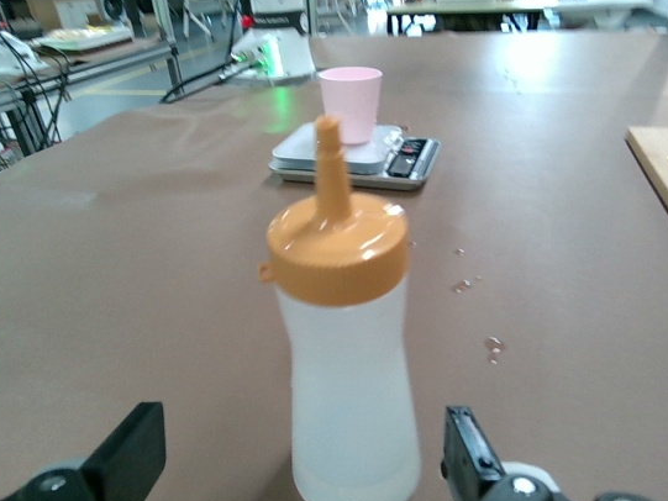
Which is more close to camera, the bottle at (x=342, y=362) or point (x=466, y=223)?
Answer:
bottle at (x=342, y=362)
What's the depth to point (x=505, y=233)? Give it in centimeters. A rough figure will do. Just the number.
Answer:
47
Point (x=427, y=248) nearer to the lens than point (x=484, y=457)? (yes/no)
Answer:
no
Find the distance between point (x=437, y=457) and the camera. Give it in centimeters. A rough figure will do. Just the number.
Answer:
27
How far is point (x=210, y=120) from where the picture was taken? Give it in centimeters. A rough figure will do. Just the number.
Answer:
87
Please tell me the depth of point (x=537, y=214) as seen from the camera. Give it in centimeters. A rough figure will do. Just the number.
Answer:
50
